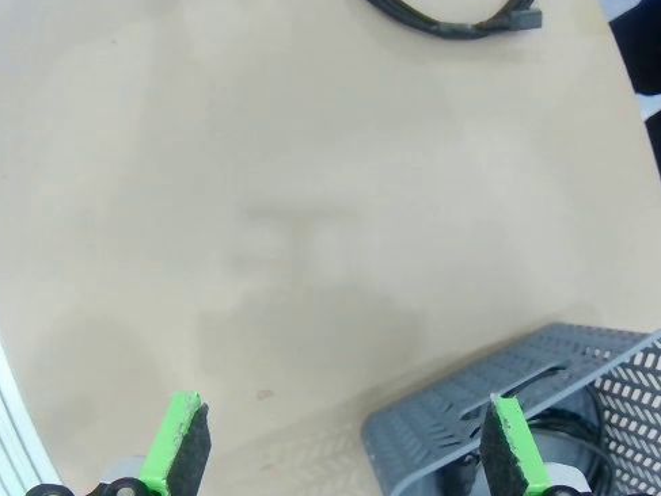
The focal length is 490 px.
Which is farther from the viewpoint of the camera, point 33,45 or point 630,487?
point 630,487

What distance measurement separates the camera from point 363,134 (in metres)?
0.36

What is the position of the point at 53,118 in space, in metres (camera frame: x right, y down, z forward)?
(-0.215, -0.102, 0.332)

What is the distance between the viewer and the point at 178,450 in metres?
0.10

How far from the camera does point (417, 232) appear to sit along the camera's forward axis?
0.37 meters

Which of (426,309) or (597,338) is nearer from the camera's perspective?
(597,338)

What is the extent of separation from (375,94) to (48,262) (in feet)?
0.92

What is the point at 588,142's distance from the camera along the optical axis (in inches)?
15.17

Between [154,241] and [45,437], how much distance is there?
0.19m

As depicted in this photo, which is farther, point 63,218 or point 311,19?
point 311,19

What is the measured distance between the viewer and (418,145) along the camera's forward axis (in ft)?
1.20

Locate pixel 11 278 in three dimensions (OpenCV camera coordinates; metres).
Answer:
(-0.249, 0.021, 0.328)

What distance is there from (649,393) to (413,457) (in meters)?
0.20

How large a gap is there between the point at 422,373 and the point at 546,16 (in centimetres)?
33.1

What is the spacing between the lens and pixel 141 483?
0.09 m

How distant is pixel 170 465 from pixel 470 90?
358 millimetres

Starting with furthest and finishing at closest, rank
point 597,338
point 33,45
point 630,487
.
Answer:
point 630,487
point 33,45
point 597,338

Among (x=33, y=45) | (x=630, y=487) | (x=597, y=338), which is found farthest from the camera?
(x=630, y=487)

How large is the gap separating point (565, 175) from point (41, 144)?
425 mm

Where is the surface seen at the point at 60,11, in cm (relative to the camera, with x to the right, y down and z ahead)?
(-22.4, -19.6, 33.1)

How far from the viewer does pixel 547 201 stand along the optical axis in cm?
38.0

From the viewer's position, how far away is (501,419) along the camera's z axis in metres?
0.11

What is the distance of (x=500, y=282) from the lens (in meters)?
0.38
